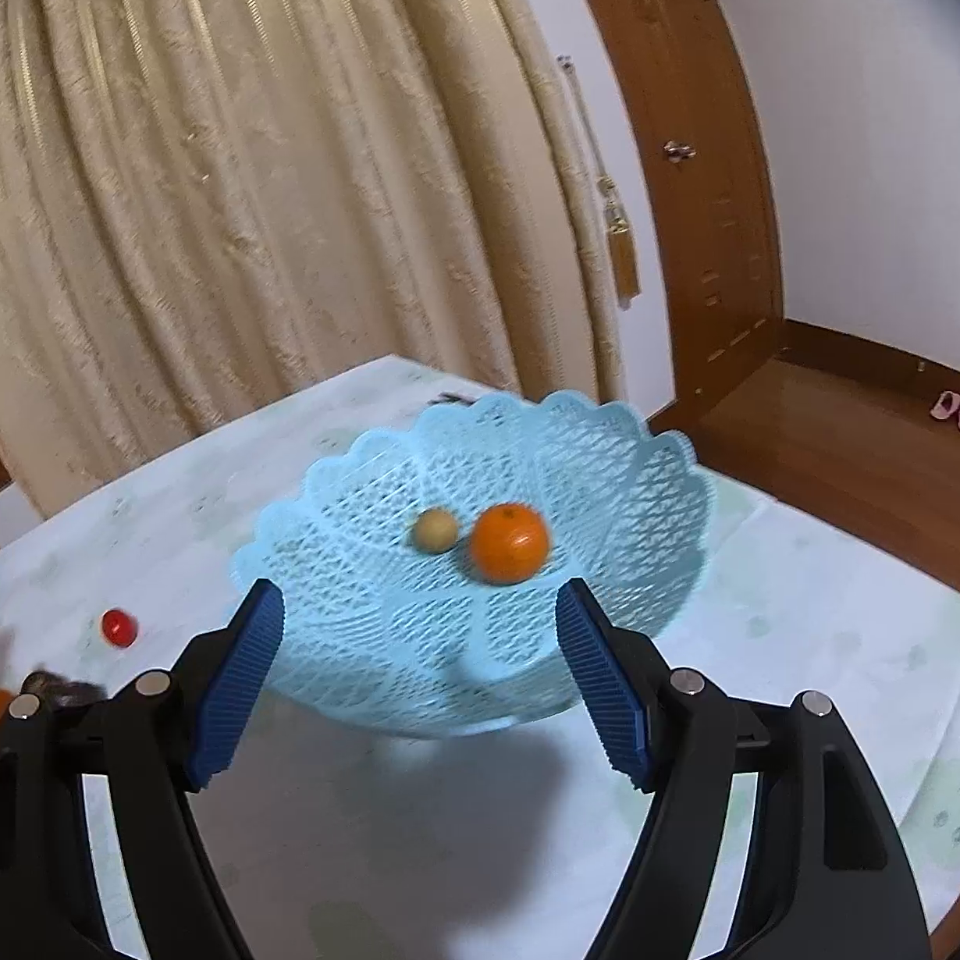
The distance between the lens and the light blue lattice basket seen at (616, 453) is 23 cm.
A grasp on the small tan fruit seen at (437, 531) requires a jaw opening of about 3 cm.
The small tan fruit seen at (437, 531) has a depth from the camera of 25 cm.
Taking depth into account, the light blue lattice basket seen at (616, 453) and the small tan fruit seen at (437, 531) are 10 cm apart.
